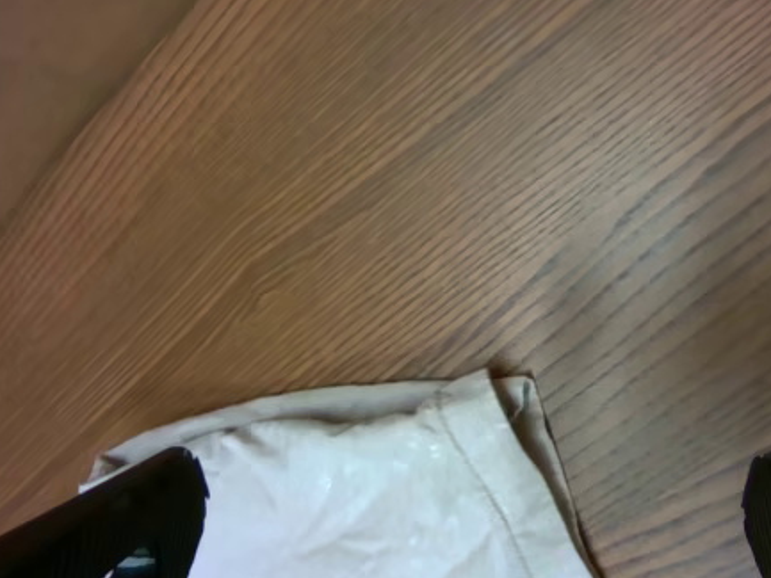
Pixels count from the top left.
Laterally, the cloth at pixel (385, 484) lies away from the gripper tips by 48 millimeters to the left.
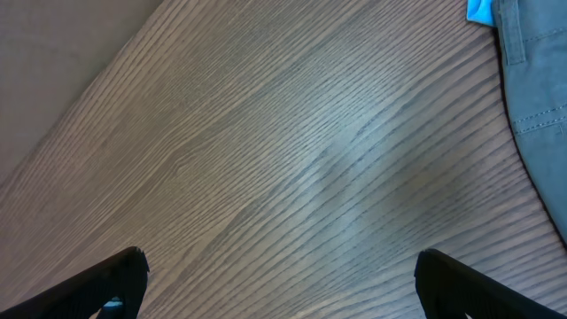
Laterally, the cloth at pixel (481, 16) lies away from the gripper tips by 158 millimeters to the right.
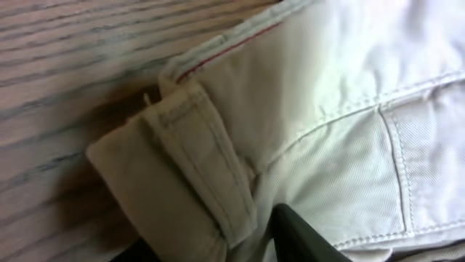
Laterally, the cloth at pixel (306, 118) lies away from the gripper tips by 33 millimeters to the right.
